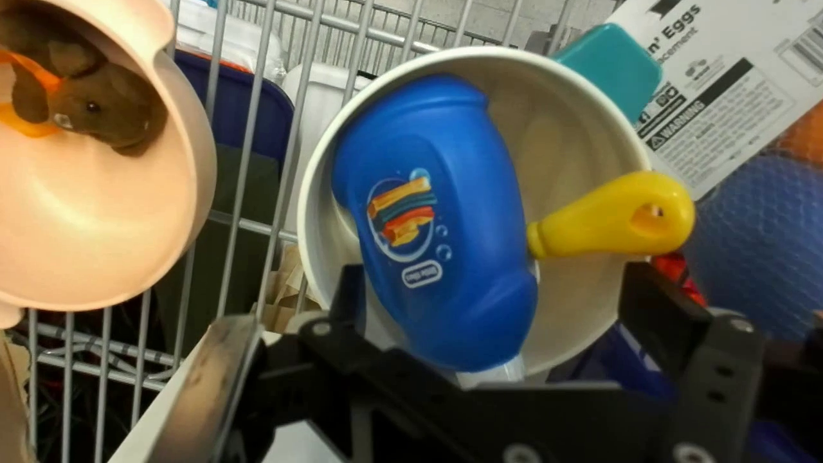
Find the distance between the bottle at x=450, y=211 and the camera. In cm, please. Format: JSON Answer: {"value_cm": 15.7}
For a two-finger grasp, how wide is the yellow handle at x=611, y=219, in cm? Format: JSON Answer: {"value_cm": 2.4}
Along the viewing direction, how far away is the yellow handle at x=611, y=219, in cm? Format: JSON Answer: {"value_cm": 15.3}
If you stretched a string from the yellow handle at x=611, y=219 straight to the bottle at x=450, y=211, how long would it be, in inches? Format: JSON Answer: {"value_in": 2.0}
